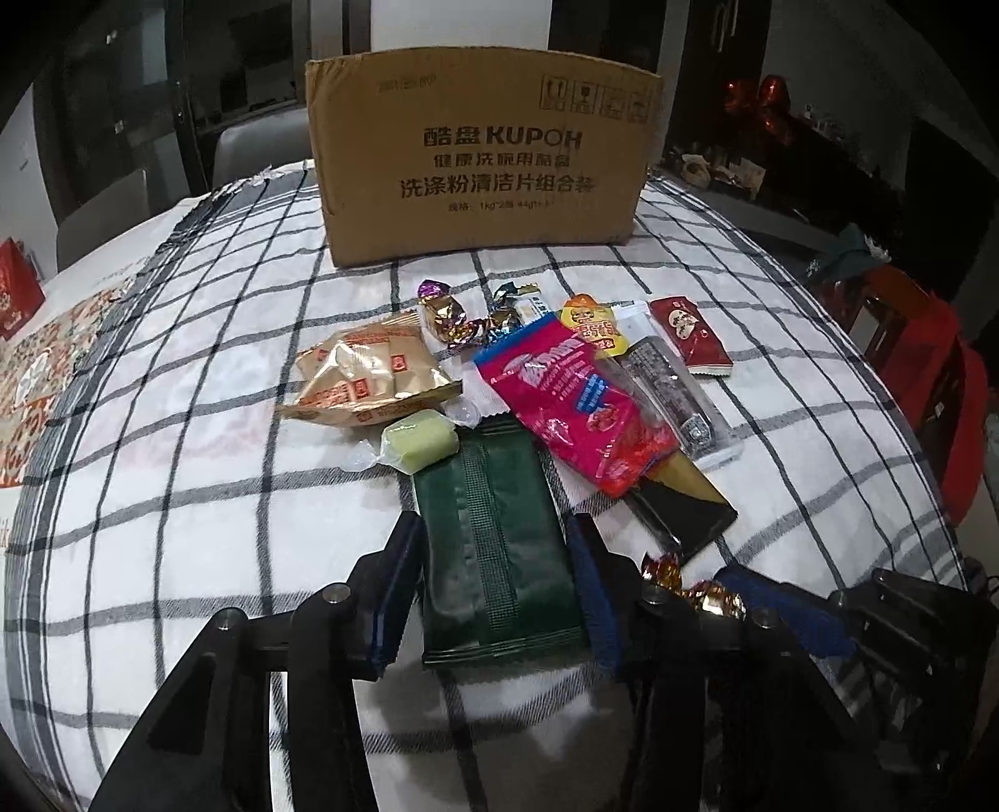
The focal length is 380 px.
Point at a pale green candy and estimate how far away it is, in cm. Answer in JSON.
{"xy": [418, 441], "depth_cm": 13.3}
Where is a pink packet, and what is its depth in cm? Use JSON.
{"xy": [574, 400], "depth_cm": 13.5}
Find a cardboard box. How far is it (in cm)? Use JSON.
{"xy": [480, 163], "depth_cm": 20.1}
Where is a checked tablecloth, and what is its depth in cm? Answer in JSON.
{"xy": [187, 500], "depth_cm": 13.2}
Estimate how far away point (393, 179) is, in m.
0.19
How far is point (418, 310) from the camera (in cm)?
21.2
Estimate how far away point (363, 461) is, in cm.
15.2
